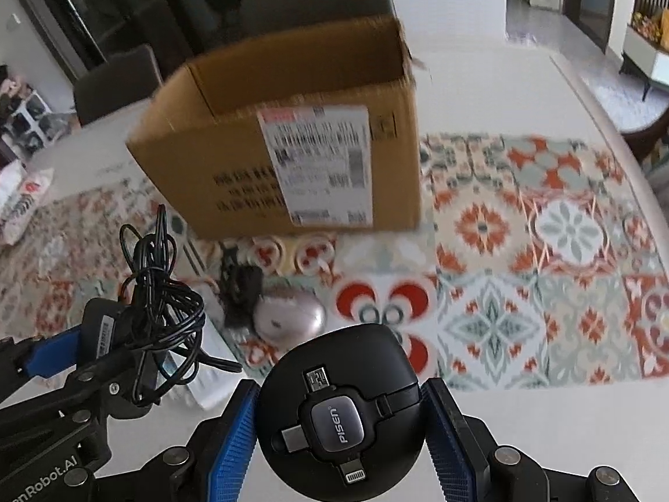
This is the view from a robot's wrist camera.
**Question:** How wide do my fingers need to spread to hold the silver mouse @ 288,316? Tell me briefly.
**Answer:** 5.9 centimetres

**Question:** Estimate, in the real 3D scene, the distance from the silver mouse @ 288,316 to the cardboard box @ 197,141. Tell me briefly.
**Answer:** Around 15.1 centimetres.

